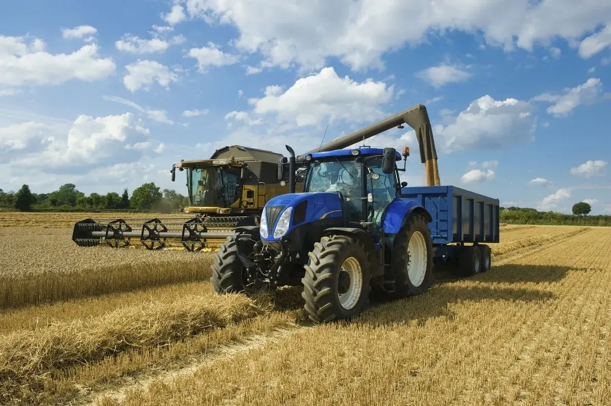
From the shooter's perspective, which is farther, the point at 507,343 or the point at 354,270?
the point at 354,270

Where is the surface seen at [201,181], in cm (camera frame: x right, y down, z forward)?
(-326, -66, 1452)

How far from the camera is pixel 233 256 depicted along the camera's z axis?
648 centimetres

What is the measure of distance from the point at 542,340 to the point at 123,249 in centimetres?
1099

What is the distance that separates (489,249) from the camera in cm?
1154

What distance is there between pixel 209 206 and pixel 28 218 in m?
25.1

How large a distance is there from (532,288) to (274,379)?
6.21 m

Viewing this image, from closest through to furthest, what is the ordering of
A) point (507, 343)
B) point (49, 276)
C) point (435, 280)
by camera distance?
1. point (507, 343)
2. point (49, 276)
3. point (435, 280)

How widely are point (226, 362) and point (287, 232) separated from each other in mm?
1910

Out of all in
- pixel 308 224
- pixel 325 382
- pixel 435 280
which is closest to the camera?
pixel 325 382

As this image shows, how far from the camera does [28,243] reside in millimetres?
15047

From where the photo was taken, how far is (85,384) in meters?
4.05

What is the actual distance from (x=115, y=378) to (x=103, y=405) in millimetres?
782

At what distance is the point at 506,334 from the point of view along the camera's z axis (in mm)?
5316

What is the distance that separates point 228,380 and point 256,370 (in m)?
0.27

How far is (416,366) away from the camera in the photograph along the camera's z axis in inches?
166

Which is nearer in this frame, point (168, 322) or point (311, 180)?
point (168, 322)

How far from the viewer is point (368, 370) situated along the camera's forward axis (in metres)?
4.04

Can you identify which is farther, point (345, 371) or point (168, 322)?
point (168, 322)

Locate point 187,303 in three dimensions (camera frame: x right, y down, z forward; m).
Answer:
(-1.52, 1.30, 5.96)

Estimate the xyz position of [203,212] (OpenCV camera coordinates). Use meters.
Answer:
(-3.14, 0.29, 14.28)

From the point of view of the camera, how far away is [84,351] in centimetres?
462

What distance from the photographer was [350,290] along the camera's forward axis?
20.1ft
